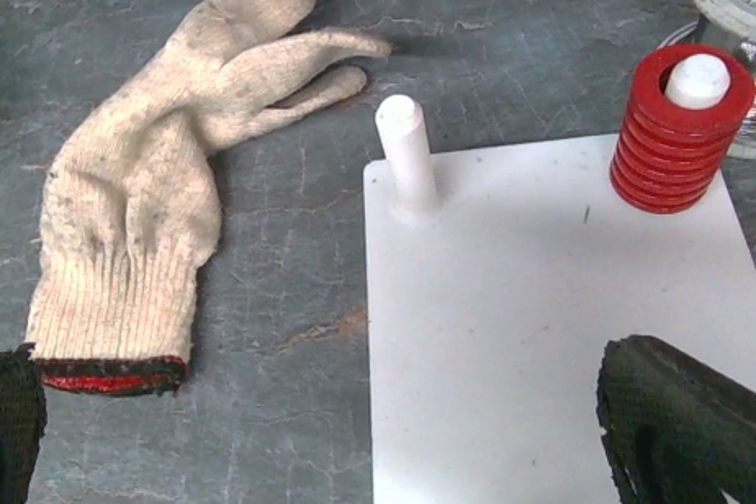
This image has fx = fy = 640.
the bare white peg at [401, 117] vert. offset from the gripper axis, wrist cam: 0.2 cm up
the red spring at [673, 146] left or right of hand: right
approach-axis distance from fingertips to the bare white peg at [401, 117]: 9.6 cm
